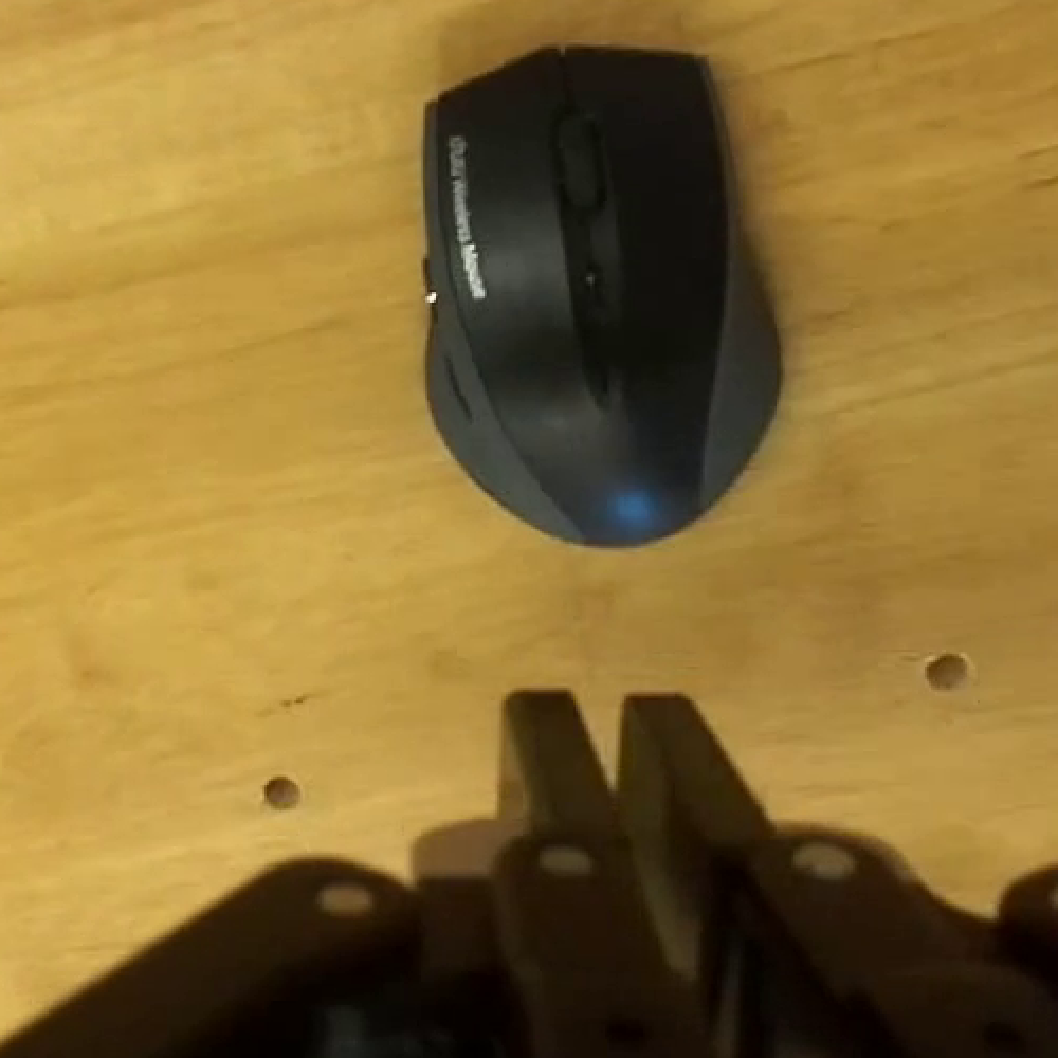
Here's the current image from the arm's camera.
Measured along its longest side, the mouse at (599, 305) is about 93 millimeters.
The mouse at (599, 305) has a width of 63 millimeters.
